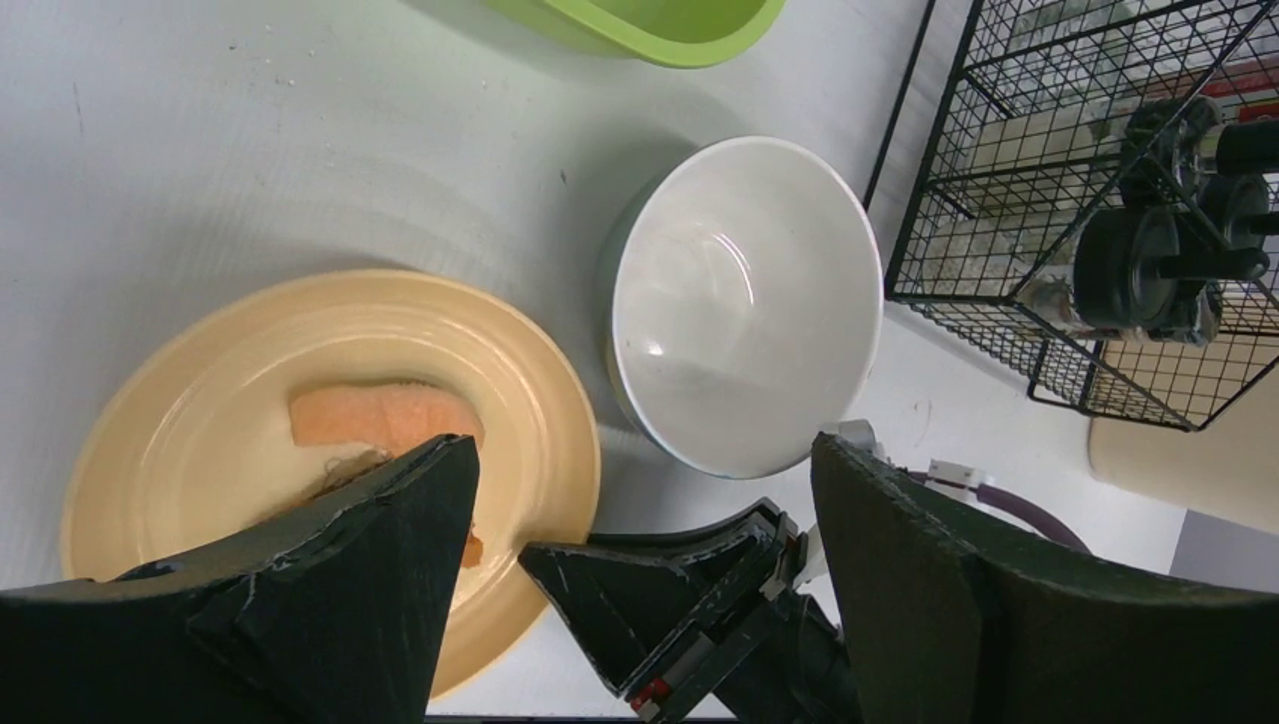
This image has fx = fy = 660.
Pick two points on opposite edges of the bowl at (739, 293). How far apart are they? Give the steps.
True size ≈ 15.1 cm
Edges: (739, 138), (739, 477)
Size in the image = 477 - 138 = 339 px
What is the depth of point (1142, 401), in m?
0.46
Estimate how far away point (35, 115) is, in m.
0.22
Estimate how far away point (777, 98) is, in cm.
37.5
